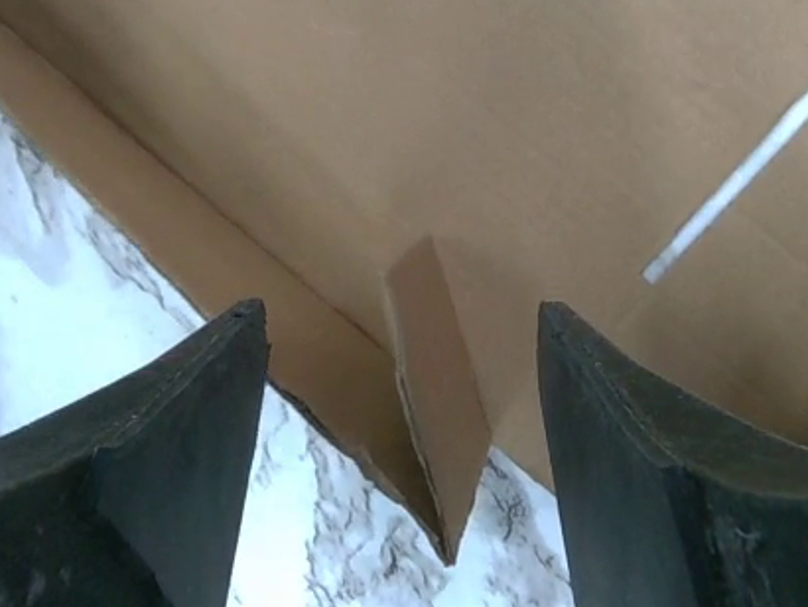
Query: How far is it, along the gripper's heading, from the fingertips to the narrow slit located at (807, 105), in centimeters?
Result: 4.9cm.
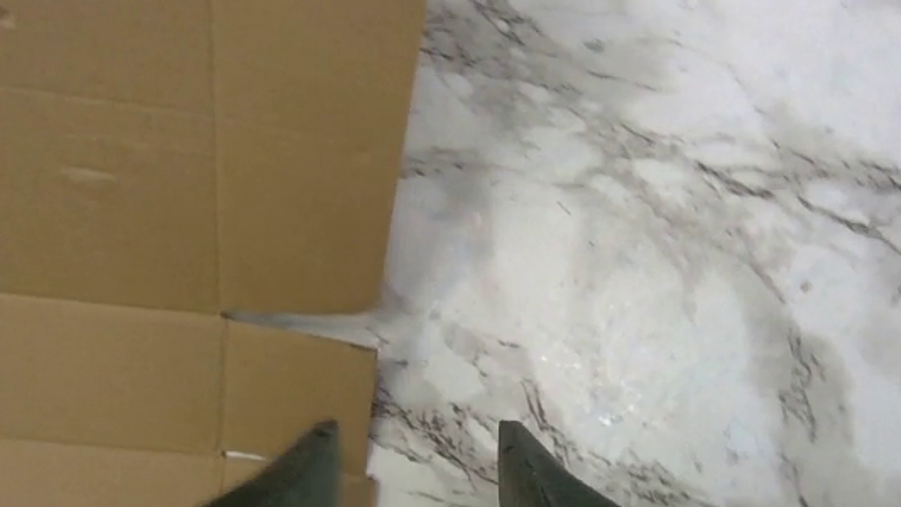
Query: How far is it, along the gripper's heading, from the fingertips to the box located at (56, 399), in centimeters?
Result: 7.0cm.
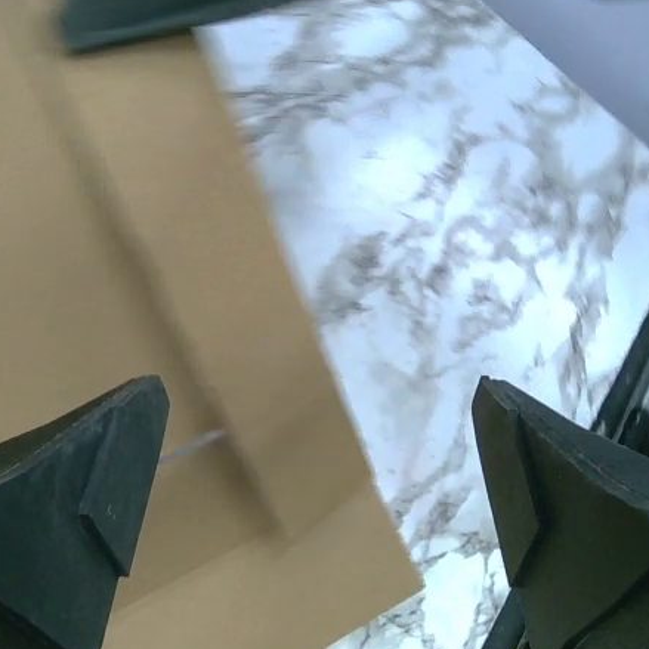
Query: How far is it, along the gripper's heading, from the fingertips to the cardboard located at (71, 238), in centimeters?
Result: 8.1cm.
